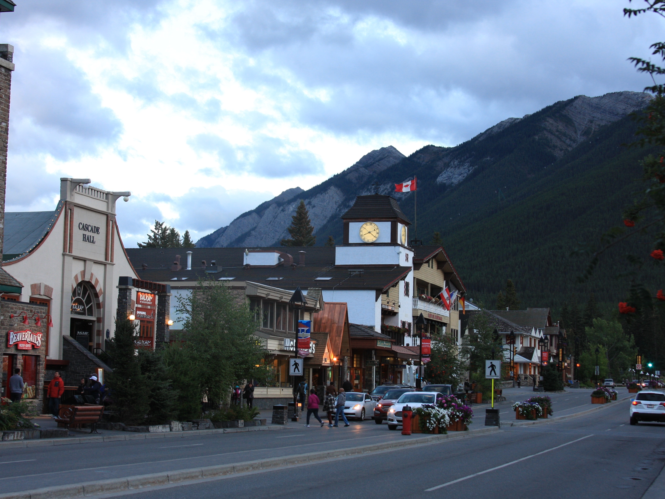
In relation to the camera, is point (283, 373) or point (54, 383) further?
point (283, 373)

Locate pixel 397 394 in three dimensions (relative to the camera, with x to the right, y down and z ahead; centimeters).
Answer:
(317, 712, 3691)

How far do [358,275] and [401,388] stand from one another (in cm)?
2362

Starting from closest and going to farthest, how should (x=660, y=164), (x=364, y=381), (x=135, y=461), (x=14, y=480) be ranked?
(x=660, y=164) → (x=14, y=480) → (x=135, y=461) → (x=364, y=381)

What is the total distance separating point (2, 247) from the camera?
27713 millimetres

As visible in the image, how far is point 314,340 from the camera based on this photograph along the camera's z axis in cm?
4818

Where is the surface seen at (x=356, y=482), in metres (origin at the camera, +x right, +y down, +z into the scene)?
(0.44, 4.18, 13.50)

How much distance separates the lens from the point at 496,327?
216 ft

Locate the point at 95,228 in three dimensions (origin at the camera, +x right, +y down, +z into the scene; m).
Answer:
(-11.31, -1.00, 35.80)

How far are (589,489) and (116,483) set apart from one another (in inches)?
329

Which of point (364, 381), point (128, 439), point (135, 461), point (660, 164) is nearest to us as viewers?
point (660, 164)

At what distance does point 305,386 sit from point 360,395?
2.98 m

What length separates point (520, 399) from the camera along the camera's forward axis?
214 ft

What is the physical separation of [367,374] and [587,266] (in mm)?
51965

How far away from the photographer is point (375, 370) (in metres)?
59.4

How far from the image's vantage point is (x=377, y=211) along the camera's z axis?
66.2 meters

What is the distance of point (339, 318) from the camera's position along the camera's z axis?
51.0 m

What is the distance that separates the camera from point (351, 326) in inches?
2230

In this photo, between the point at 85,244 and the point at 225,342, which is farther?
the point at 85,244

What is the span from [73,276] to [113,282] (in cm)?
281

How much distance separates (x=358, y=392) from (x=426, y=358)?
1181cm

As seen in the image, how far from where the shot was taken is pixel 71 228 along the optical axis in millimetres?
33890

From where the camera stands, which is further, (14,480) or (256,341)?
(256,341)
